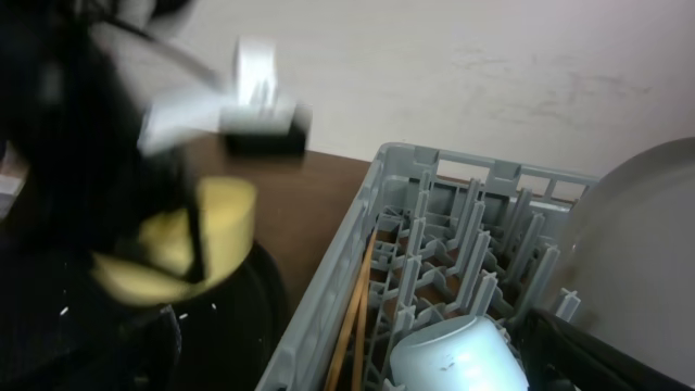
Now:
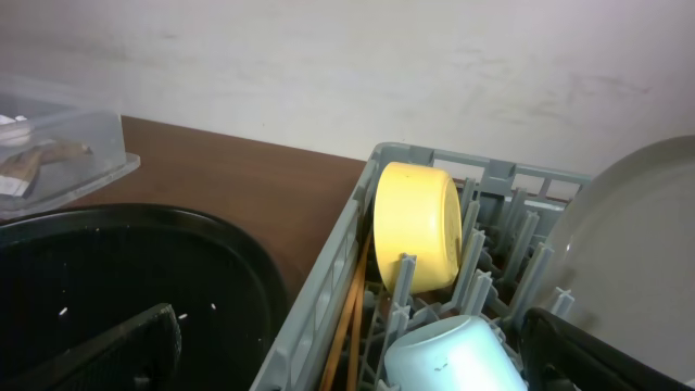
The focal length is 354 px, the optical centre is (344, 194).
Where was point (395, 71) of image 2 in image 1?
[397, 71]
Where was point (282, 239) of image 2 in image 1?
[284, 239]
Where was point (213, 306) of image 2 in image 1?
[214, 306]
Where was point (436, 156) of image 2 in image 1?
[441, 157]
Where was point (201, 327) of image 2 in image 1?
[202, 327]
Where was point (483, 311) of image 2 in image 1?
[488, 311]
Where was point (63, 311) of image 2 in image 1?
[64, 310]
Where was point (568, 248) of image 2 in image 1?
[574, 247]
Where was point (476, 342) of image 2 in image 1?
[481, 342]
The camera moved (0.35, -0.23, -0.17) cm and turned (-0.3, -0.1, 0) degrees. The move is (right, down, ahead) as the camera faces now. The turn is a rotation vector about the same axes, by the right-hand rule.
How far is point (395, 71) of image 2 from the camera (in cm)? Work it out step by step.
Match in image 1: (397, 71)
Lens distortion: small
With the camera's turn undone = (397, 71) rotated by (0.3, 0.1, 0) degrees = (398, 69)
Disparity in x = 398 - 395 = 3 px, too small to triangulate
Estimated depth ≈ 57.4 cm
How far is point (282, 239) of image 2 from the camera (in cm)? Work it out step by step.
Match in image 1: (284, 239)
Lens distortion: small
With the camera's turn undone = (284, 239) rotated by (0.3, 0.1, 0) degrees = (285, 237)
Disparity in x = 285 - 282 = 3 px, too small to triangulate
Estimated depth ≈ 42.5 cm
